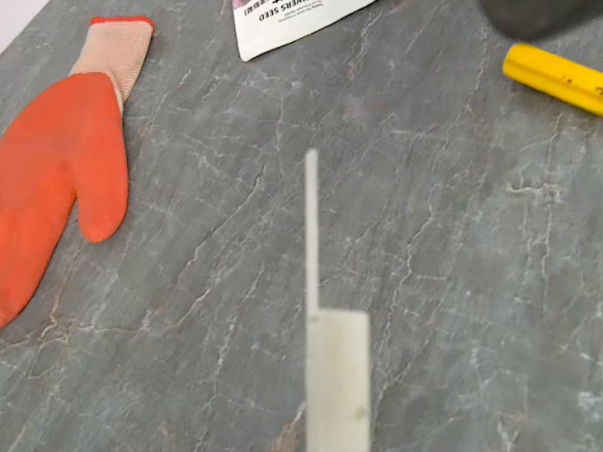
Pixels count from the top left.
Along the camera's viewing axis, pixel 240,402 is 26.4 cm out.
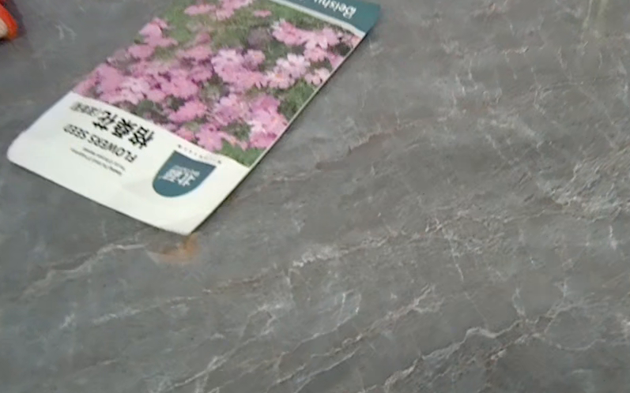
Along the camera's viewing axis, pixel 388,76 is 29.7 cm out.
